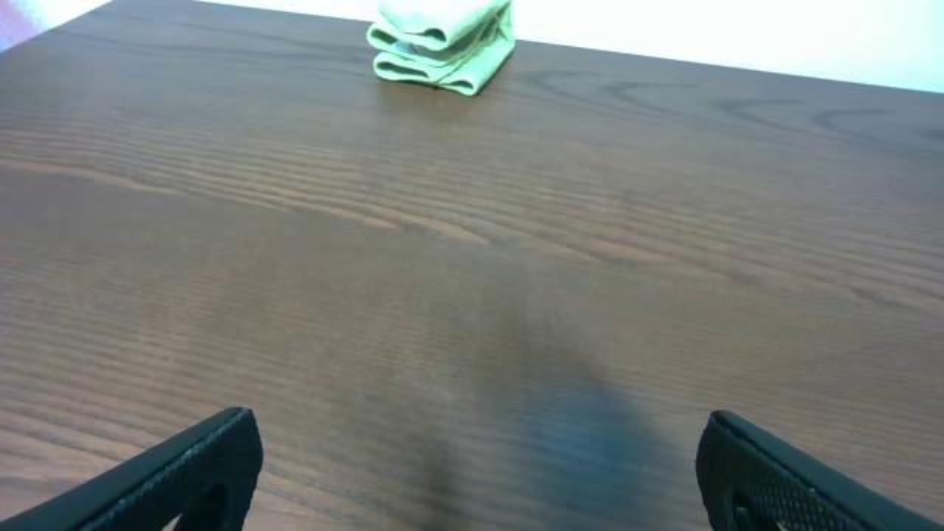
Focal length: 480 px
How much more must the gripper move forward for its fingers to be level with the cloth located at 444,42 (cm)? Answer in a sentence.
The axial distance from the jaws to the cloth located at 444,42 is 40 centimetres.
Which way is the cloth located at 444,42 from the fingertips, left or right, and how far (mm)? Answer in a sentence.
To line the gripper up with the cloth located at 444,42, it needs to move 28 millimetres left.
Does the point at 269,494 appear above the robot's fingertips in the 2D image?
No.
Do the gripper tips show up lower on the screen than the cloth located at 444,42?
Yes.
